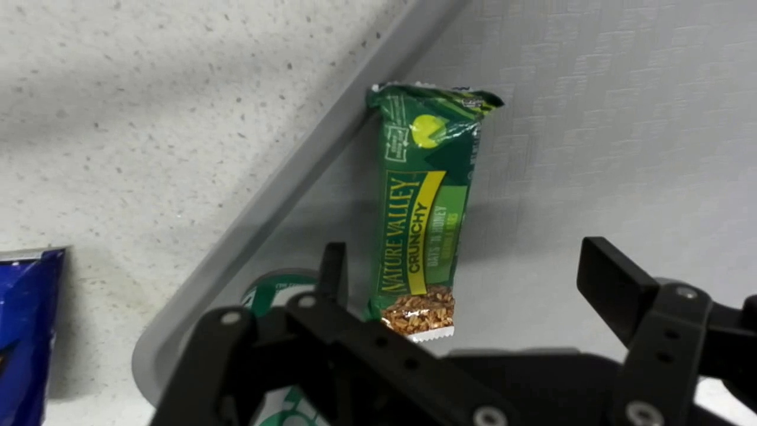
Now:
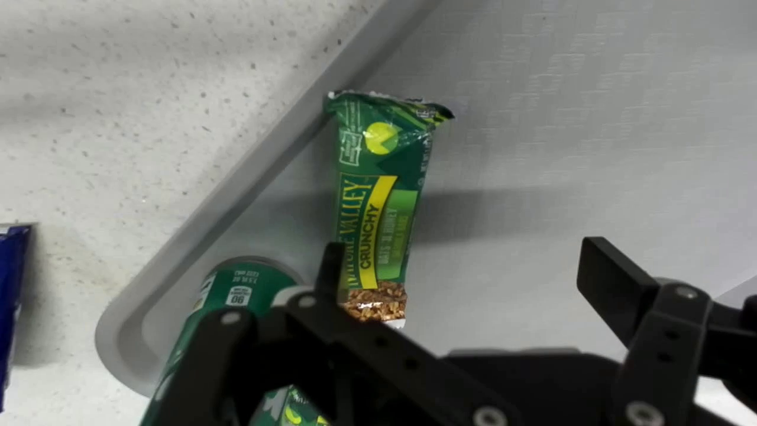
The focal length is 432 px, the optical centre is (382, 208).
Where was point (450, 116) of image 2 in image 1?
[499, 103]
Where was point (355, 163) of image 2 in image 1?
[402, 159]
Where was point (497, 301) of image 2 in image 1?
[547, 302]
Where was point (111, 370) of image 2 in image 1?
[147, 398]
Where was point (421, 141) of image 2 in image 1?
[469, 131]
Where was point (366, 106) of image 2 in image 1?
[411, 98]
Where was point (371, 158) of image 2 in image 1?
[419, 153]
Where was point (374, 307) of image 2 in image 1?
[421, 315]
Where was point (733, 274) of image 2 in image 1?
out of view
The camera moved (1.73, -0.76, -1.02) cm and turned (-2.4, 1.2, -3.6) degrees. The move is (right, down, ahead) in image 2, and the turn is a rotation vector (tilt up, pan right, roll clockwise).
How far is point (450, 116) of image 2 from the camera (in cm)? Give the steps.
Match in image 1: (499, 103)
Lens distortion: small
With the camera's turn undone = (499, 103) rotated by (2.4, -1.2, 3.6) degrees = (497, 92)
Disparity in x = 497 - 450 = 47 px
Pixels from centre = 497 - 382 = 115 px
Depth = (focal length * move right - pixels from centre * move ahead) / disparity = (432 * 1.73 - 115 * (-1.02)) / 47 = (747.36 - (-117.3)) / 47 = 864.66 / 47 = 18.4 cm
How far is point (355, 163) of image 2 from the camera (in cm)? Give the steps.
Match in image 1: (402, 159)
Lens distortion: small
With the camera's turn undone = (402, 159) rotated by (2.4, -1.2, 3.6) degrees = (397, 142)
Disparity in x = 397 - 355 = 42 px
Pixels from centre = 397 - 382 = 15 px
Depth = (focal length * move right - pixels from centre * move ahead) / disparity = (432 * 1.73 - 15 * (-1.02)) / 42 = (747.36 - (-15.3)) / 42 = 762.66 / 42 = 18.2 cm
